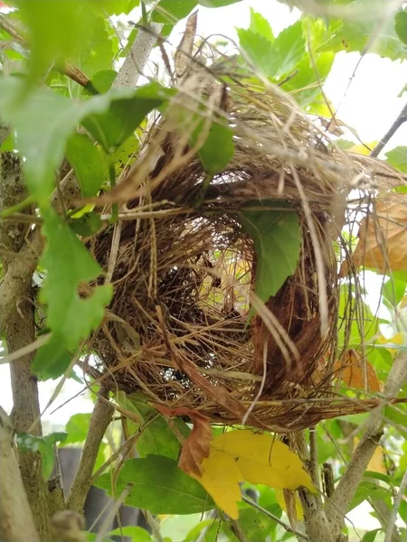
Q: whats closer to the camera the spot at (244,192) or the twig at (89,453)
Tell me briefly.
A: The spot at (244,192) is closer to the camera.
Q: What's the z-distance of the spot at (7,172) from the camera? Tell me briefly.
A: I'd say 0.338 meters.
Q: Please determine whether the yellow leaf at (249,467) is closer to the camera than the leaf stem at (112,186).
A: Nope.
